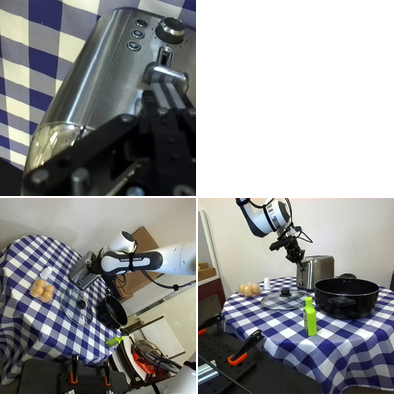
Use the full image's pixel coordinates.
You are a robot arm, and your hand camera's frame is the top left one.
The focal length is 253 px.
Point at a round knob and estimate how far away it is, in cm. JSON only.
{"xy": [170, 30], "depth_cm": 22.7}
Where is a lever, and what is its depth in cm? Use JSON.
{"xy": [170, 70], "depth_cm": 18.5}
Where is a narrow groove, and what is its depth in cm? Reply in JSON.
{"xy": [165, 56], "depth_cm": 21.6}
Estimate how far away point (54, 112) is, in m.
0.179
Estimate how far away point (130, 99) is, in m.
0.180
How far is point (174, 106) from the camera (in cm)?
13.9
